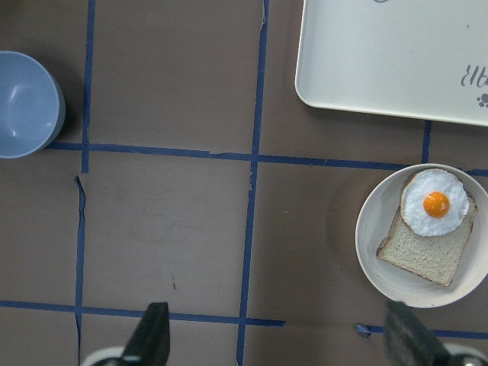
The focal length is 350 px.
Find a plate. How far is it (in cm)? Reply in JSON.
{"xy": [395, 282], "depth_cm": 50.2}
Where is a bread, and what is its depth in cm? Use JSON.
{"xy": [431, 257], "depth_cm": 49.0}
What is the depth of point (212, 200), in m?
0.507
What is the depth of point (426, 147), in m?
0.500
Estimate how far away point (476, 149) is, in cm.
50.0
